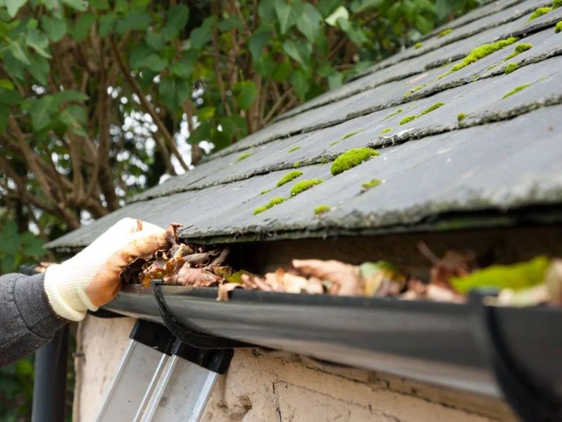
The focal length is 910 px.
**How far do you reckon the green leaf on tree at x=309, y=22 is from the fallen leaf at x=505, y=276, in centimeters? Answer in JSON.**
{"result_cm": 127.9}

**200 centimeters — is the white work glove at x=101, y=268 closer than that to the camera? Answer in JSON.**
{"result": true}

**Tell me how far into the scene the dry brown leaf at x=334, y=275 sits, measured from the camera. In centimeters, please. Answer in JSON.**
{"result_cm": 92.3}

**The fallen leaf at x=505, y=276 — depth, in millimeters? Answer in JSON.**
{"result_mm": 776}

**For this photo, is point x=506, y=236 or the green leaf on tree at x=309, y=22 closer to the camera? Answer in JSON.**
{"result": "point x=506, y=236"}

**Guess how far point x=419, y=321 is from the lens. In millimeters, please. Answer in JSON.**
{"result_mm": 804}

